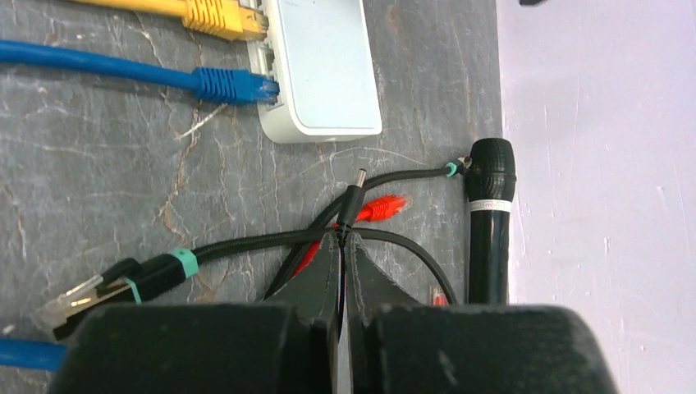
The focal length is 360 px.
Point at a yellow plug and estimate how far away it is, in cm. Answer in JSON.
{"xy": [216, 16], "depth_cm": 13.9}
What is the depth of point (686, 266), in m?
0.34
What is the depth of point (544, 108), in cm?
44.7
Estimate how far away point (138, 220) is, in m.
0.12
